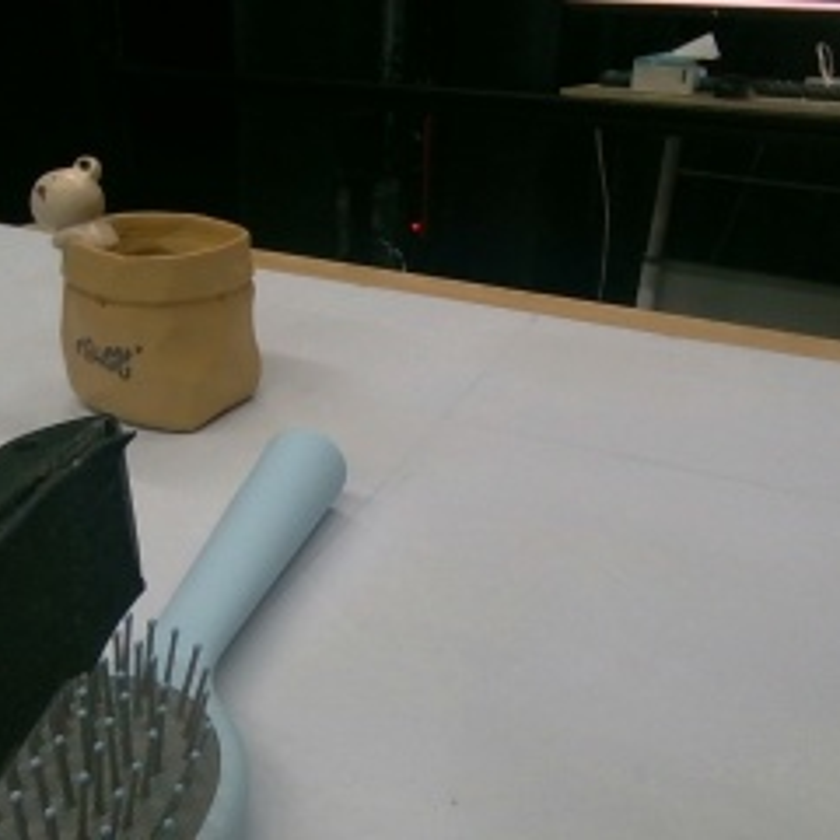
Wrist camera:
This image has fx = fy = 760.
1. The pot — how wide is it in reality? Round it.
~8 centimeters.
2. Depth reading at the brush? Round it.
~21 centimeters.
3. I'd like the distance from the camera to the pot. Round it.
~29 centimeters.
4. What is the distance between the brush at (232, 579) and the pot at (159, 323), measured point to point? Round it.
~13 centimeters.
